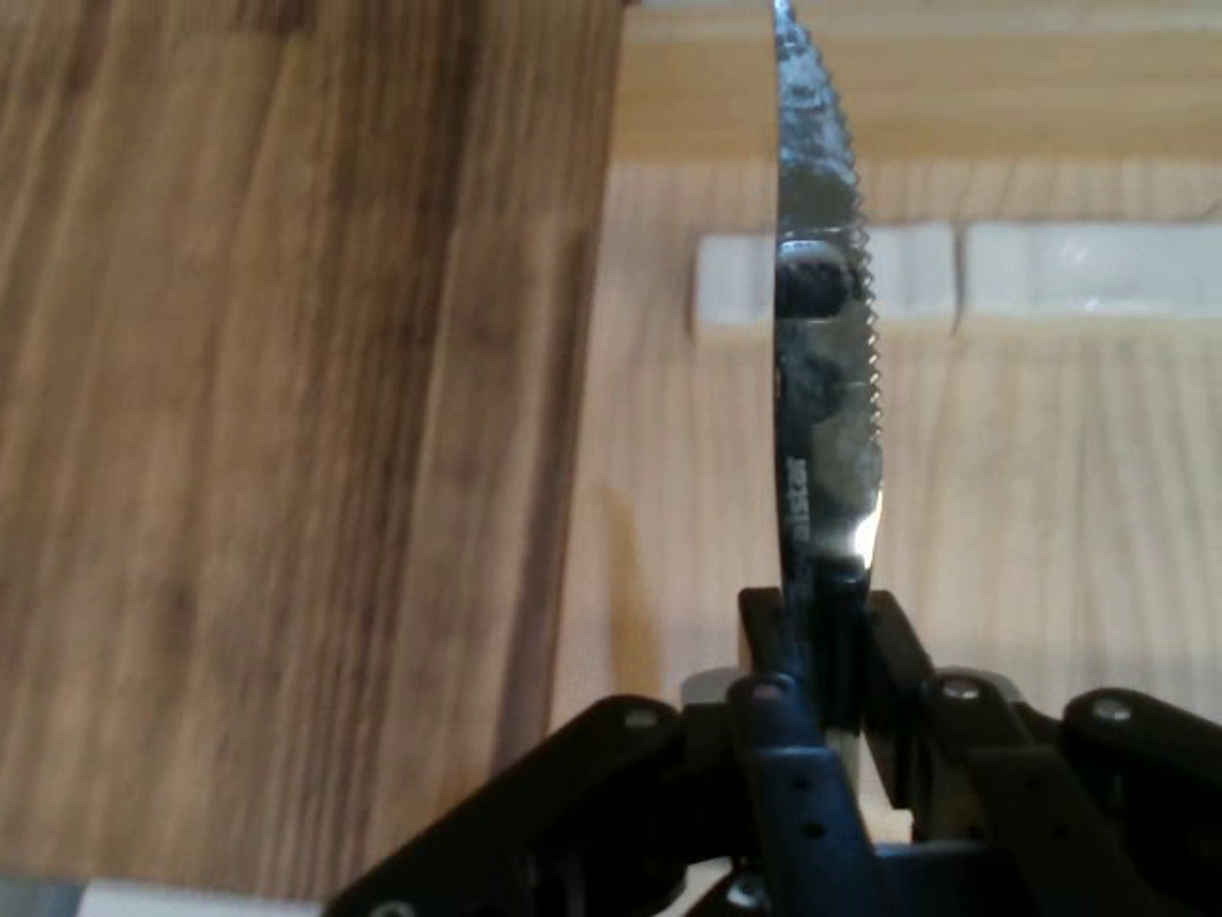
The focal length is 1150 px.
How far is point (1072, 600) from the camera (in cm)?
44.5
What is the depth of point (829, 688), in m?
0.174
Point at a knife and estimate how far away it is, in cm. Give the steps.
Position in the image: (825, 358)
Endpoints: (774, 368), (875, 364)
Apparent span = √((875 − 774)² + (368 − 364)²) = 101 px
Actual span ≈ 1.5 cm
Distance from the camera = focal length × actual span / apparent span = 1150 × 1.5 / 101 = 17.1 cm
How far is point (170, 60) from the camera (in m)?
0.440
